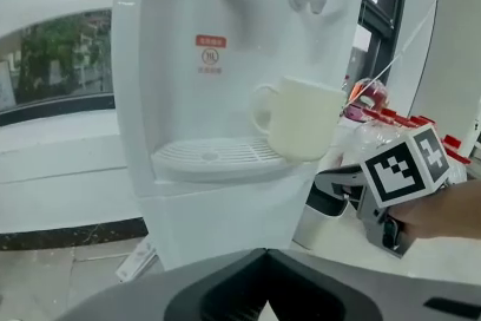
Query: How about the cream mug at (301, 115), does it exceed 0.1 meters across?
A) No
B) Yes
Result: A) No
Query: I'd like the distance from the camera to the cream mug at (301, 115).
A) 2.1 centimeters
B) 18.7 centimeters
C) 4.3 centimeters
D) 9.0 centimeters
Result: B) 18.7 centimeters
